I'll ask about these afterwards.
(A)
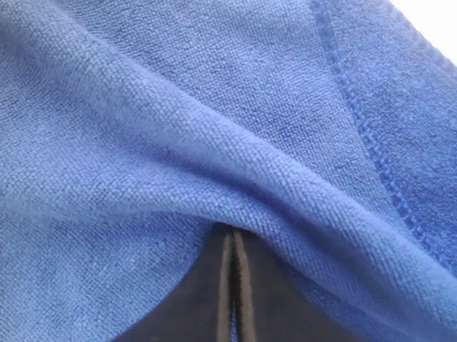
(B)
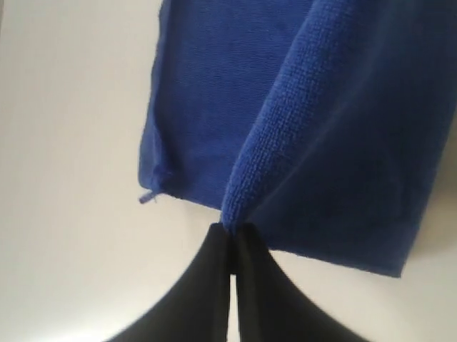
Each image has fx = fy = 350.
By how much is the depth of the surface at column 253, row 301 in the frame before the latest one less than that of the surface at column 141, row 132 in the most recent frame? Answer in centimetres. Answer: 24.0 centimetres
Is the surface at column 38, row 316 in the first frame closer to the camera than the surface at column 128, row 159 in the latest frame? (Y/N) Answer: Y
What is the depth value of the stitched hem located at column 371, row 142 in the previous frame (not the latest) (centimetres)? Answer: about 13.4 centimetres
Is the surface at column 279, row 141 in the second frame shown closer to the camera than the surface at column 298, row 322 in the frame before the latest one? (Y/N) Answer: N
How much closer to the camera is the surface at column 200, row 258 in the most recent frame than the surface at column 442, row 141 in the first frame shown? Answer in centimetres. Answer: 4.2 centimetres
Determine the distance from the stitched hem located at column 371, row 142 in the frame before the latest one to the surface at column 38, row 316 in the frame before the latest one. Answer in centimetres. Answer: about 13.4 centimetres
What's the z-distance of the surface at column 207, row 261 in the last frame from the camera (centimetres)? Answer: about 9.0 centimetres
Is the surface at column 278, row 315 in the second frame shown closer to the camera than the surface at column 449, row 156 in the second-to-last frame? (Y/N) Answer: Y
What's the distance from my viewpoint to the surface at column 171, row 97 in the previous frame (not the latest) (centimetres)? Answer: about 12.2 centimetres
